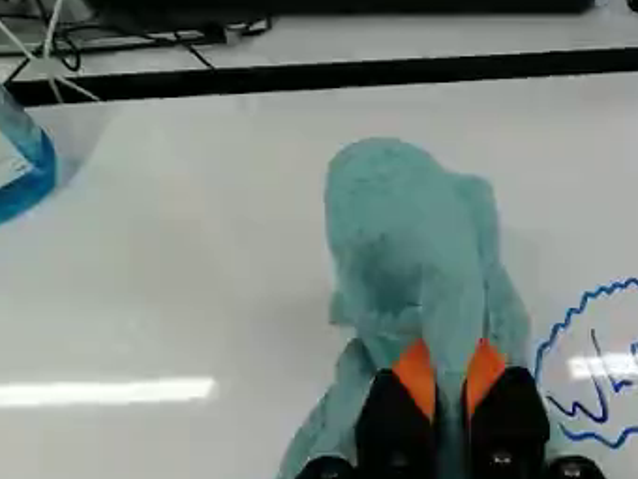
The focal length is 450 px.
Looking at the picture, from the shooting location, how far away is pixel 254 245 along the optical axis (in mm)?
289

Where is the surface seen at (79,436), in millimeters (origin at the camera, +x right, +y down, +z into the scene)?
(-107, 92, 236)

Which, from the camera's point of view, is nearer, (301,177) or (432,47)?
(301,177)

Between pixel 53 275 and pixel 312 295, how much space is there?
154 millimetres

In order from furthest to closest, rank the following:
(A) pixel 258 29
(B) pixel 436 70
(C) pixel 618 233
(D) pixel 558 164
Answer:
1. (A) pixel 258 29
2. (B) pixel 436 70
3. (D) pixel 558 164
4. (C) pixel 618 233

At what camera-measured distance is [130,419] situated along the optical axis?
0.770 feet

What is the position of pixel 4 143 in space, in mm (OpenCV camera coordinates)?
(-176, -54, 324)

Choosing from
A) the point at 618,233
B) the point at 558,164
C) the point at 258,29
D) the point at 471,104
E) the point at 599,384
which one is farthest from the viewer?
the point at 258,29

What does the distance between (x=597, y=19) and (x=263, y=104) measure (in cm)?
29.8

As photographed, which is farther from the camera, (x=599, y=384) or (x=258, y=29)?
(x=258, y=29)

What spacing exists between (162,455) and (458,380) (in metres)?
0.15

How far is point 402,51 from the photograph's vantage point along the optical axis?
38.4 centimetres

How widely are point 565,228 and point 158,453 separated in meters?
0.24

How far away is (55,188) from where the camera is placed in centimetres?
36.0

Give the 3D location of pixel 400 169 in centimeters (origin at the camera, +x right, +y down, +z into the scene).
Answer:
(2.9, -2.5, 16.2)

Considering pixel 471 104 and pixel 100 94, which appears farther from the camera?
pixel 100 94

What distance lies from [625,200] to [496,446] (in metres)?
0.22

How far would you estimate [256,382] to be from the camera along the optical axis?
0.23 m

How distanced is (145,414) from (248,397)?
0.156 feet

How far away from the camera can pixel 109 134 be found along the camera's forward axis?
38.8 cm

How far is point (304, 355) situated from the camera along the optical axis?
234mm

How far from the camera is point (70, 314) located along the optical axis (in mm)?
286

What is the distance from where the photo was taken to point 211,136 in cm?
36.4
